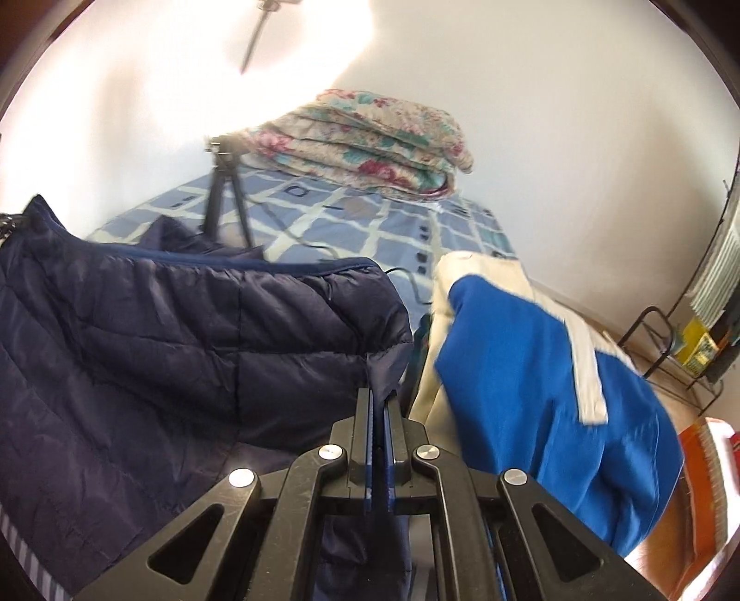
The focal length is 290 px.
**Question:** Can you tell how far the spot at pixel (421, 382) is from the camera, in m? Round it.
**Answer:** 0.20 m.

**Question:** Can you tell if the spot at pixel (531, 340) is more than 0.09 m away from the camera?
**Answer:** Yes.

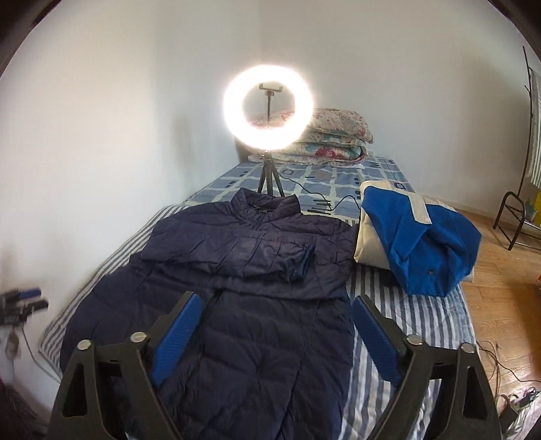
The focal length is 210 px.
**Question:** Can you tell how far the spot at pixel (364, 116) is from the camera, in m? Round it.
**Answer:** 1.30 m.

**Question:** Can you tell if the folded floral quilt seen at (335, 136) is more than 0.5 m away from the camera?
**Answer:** Yes.

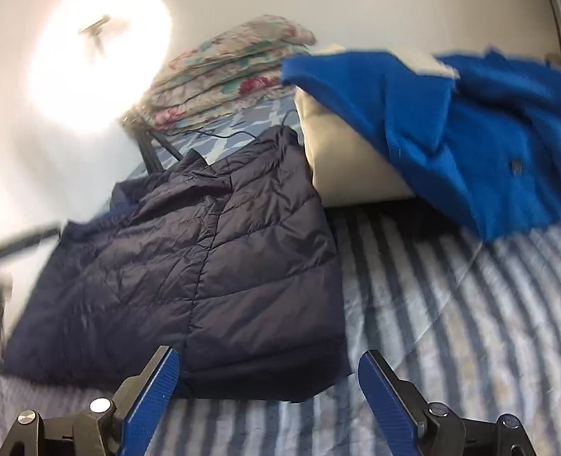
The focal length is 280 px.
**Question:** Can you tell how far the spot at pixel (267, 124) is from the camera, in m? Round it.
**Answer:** 0.71 m.

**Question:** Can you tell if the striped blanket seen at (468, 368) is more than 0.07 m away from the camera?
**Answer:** Yes.

